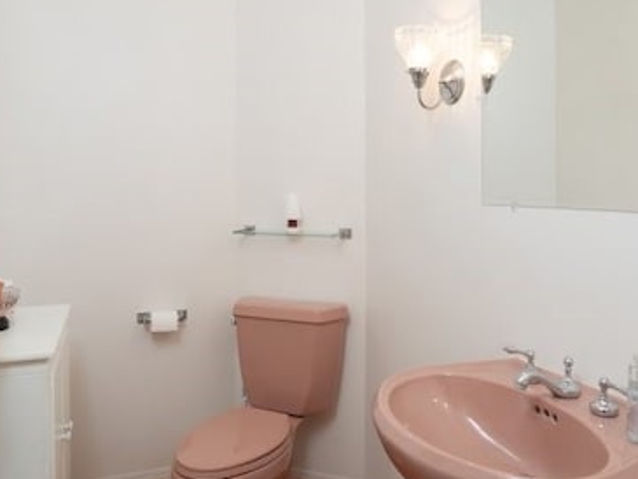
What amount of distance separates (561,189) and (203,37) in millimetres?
1809

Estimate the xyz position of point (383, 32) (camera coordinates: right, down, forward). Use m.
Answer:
(0.26, -0.84, 2.24)

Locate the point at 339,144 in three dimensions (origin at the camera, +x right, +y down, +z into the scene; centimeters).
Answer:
(9, -42, 248)

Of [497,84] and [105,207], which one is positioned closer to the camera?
[497,84]

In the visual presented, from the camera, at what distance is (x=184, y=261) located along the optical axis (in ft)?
8.59

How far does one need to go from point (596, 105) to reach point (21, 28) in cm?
221

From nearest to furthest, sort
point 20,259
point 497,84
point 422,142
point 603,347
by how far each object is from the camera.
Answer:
point 603,347, point 497,84, point 422,142, point 20,259

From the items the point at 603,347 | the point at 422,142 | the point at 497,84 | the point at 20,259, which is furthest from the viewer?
the point at 20,259

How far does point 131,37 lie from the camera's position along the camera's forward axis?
2.47 meters

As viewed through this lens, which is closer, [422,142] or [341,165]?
[422,142]

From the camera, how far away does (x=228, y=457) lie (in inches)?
77.6

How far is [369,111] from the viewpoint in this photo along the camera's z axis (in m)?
2.38

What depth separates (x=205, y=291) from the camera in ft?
8.74

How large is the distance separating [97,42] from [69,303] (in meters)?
1.11

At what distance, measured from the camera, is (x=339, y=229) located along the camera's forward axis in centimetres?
250

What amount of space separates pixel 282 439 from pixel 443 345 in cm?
68

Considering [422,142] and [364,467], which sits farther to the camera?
[364,467]

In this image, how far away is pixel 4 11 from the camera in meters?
2.30

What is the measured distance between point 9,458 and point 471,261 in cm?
137

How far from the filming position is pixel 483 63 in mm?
1649

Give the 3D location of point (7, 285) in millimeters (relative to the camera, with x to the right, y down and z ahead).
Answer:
(-984, 141, 1870)

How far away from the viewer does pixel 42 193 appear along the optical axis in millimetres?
2408

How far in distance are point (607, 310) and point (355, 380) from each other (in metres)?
1.41
